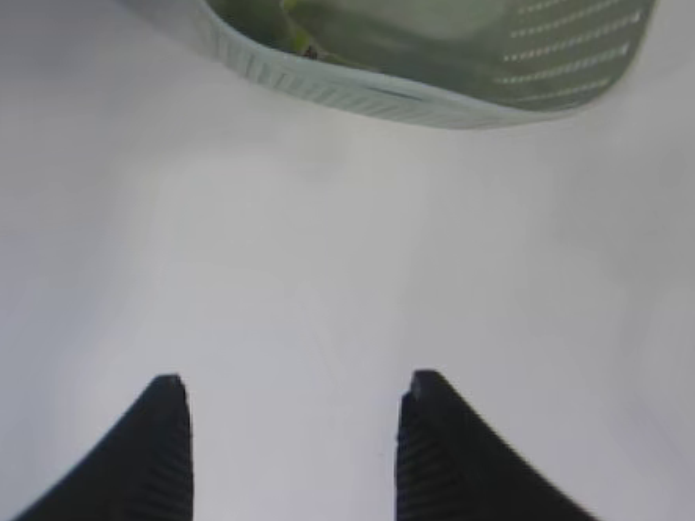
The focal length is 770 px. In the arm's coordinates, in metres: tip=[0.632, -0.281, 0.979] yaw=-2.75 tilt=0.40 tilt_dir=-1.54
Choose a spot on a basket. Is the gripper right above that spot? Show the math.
Basket: pixel (422, 90)
Spot straight below the gripper: (214, 273)
Gap right in the image ≈ 0.056 m
Gap up in the image ≈ 0.061 m
Image right, in the arm's axes = (cos(yaw), sin(yaw)) = (cos(-2.75), sin(-2.75)) = (-0.924, -0.382)
Image up, in the arm's axes = (-sin(yaw), cos(yaw)) = (0.382, -0.924)
Move = gap right * image right + gap up * image up = 0.056 * (-0.924, -0.382) + 0.061 * (0.382, -0.924) = (-0.028, -0.078) m
Goal = tip + move = (0.632, -0.281) + (-0.028, -0.078) = (0.604, -0.359) m
Length of the move = sqrt((-0.028)^2 + (-0.078)^2) = 0.083 m
Lined up (within 0.02 m)? 0.083 >= 0.02, so no
